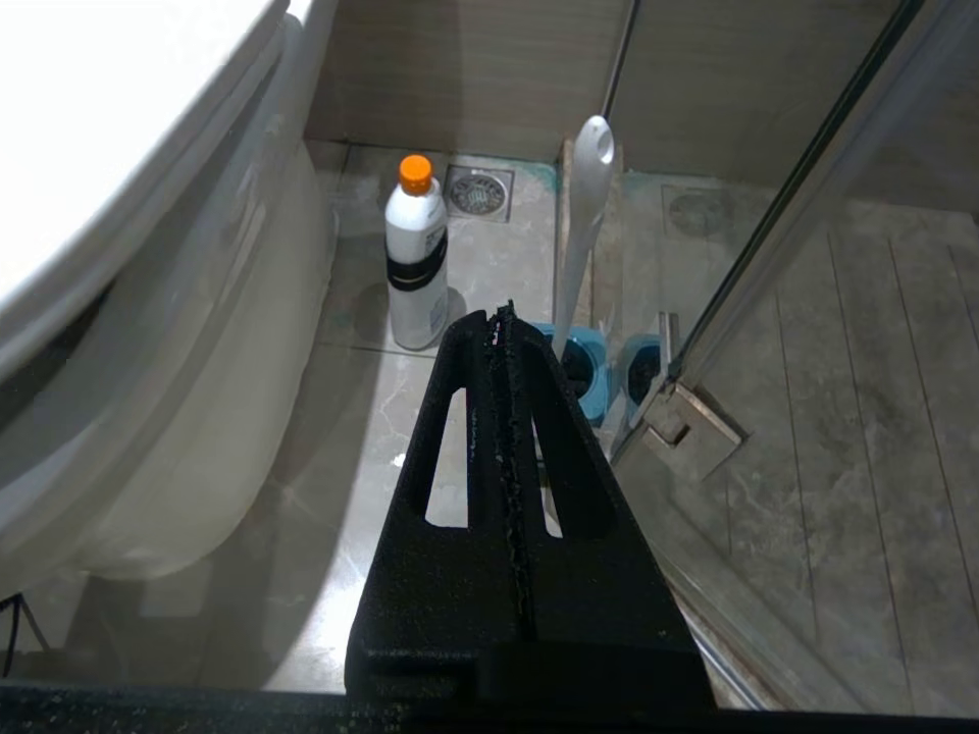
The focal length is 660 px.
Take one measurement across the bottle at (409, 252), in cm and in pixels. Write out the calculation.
Actual size ~ 6.6 cm
Opposite edges: (385, 253), (446, 251)
Size in the image = sqrt((446 - 385)**2 + (253 - 251)**2) = 61 px
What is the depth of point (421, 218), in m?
0.647
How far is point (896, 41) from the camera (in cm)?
23.1
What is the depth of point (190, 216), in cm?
41.5
